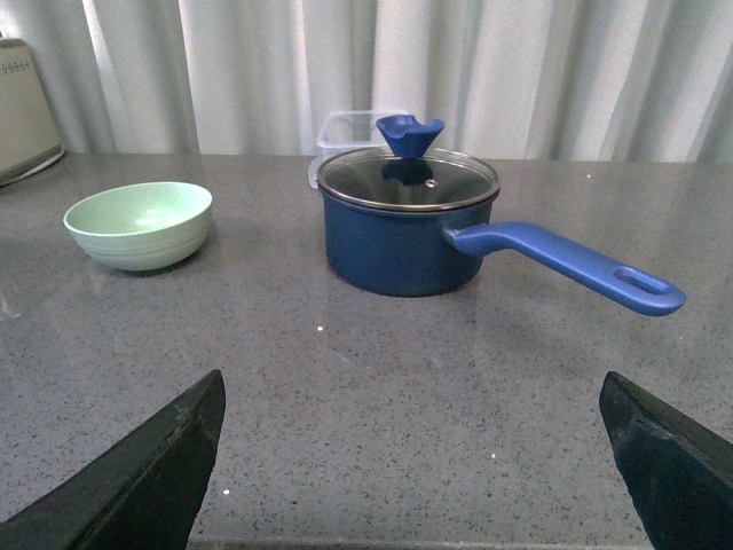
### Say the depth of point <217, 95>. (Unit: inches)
29.6

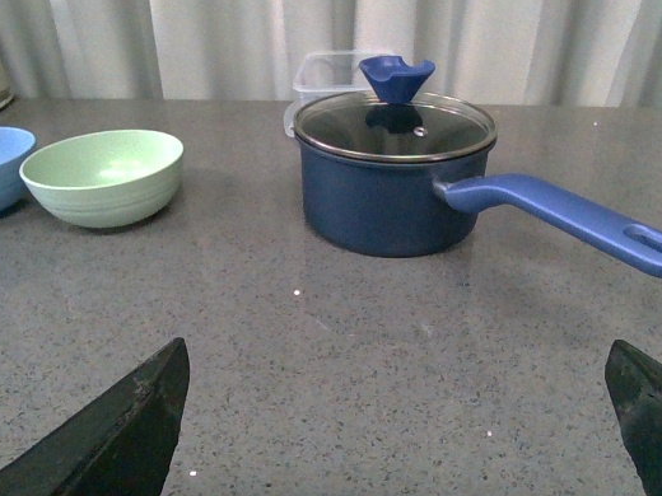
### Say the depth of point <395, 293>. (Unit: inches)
14.7

